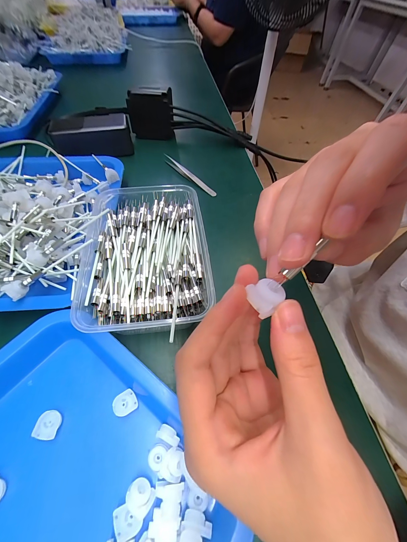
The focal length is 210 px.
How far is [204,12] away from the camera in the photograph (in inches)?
44.34

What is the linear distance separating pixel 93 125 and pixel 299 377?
45.7 cm

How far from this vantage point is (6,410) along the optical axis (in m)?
0.174

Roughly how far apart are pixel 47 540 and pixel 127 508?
0.056 m

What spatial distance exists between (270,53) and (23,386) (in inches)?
43.20

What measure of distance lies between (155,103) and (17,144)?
0.781 ft

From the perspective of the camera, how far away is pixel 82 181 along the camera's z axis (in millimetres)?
331

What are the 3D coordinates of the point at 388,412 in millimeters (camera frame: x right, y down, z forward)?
(246, 189, 298)

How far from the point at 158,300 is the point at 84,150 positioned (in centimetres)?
34.8

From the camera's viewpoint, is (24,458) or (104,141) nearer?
(24,458)

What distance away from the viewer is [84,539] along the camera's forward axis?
0.459ft

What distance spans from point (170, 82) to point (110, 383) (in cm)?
80.9

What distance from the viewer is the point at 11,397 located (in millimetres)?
179

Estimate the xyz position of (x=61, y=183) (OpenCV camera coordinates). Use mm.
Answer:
(-222, -137, 322)

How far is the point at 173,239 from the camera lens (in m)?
0.229

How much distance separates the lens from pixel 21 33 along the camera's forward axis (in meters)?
0.639

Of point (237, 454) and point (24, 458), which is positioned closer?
point (237, 454)

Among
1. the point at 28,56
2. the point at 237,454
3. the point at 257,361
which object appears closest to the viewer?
the point at 237,454

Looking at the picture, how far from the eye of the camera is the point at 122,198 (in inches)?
9.86

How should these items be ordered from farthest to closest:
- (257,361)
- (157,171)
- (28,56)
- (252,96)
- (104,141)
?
1. (252,96)
2. (28,56)
3. (157,171)
4. (104,141)
5. (257,361)

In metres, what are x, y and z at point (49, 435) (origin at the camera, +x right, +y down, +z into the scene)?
(-0.120, 0.127, 0.162)

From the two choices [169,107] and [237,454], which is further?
[169,107]

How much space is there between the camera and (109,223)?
0.730 ft
